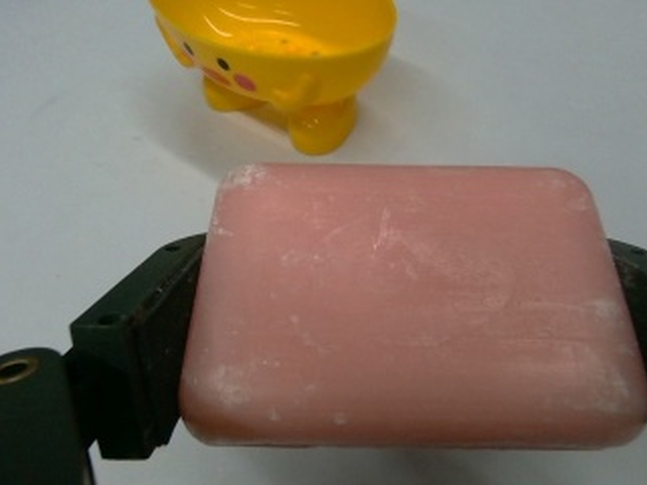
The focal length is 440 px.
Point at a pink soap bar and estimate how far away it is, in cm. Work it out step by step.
Location: (411, 318)
Edges: (196, 303), (626, 308)
Span in the image = √((626 - 196)² + (308 - 303)²) = 430 px
Real span ≈ 7.3 cm
Depth = focal length · real span / span in the image = 440 · 7.3 / 430 = 7.5 cm
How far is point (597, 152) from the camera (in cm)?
19.6
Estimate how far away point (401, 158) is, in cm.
20.2
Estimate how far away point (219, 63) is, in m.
0.17
